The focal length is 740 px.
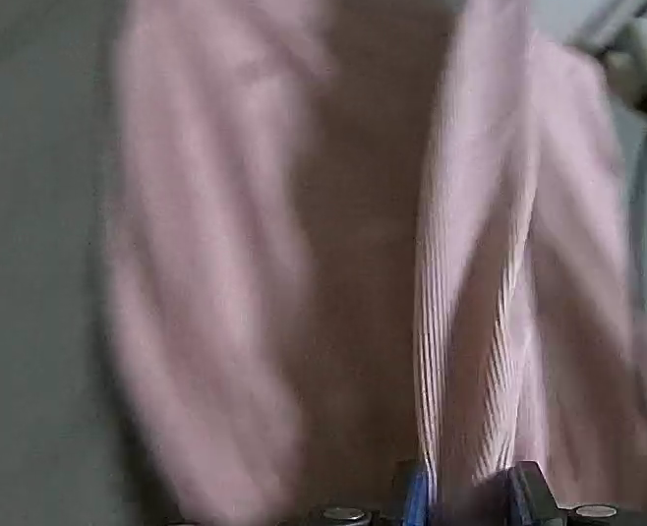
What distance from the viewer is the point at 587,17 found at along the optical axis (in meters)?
1.633

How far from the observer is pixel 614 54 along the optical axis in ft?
5.172

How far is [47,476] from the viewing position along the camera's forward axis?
0.190m

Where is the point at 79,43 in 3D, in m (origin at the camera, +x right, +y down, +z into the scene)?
(-0.114, -0.100, 0.320)

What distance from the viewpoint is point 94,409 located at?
213mm

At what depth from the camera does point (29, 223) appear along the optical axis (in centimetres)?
24.5

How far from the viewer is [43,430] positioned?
0.199 meters

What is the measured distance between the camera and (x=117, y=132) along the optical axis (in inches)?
11.32

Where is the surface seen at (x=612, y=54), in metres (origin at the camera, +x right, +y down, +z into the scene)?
(0.641, -0.489, 1.577)

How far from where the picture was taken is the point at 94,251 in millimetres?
252

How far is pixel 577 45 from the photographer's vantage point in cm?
168.2
